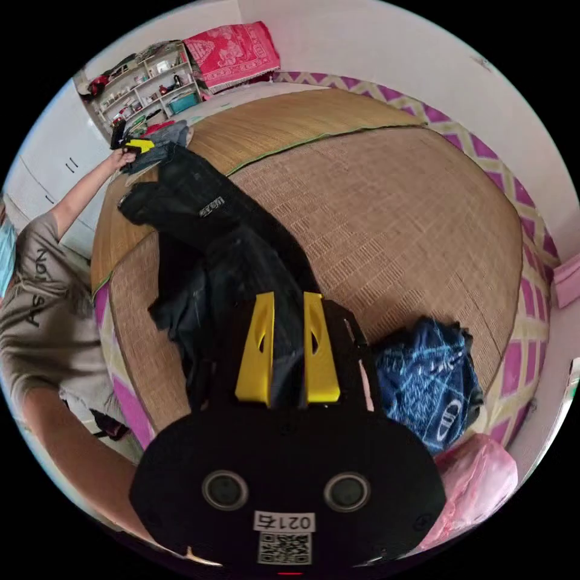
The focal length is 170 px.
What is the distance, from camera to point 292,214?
0.396 meters

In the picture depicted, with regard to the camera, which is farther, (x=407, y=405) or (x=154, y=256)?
(x=154, y=256)

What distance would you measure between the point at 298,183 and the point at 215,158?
39.2 centimetres

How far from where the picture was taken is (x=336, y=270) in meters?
0.347

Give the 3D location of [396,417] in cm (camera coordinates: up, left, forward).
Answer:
(-20.8, -17.8, 21.2)

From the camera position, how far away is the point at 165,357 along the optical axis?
311 millimetres

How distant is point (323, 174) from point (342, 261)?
30.3 cm

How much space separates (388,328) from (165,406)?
52.2 centimetres

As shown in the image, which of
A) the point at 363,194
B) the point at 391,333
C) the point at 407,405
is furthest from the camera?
the point at 363,194

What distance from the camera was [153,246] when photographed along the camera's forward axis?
400 millimetres

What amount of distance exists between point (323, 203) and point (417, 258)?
0.900ft

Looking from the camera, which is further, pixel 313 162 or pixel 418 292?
pixel 313 162

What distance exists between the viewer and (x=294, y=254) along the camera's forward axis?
35.3 cm

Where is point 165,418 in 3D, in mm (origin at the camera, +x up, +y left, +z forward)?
(-288, 297, 264)

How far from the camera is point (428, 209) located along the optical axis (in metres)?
0.387

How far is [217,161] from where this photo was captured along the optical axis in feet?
1.618

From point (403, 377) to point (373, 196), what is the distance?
45.6cm

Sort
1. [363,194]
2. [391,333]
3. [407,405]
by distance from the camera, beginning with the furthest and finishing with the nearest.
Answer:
[363,194] → [391,333] → [407,405]

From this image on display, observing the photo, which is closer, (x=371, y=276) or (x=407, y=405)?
(x=407, y=405)

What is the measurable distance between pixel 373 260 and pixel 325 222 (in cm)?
14.4

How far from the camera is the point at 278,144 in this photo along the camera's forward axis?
0.495 m

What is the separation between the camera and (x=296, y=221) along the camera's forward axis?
0.389 m

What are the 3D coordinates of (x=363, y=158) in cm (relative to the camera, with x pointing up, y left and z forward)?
(48.4, -25.3, 45.9)
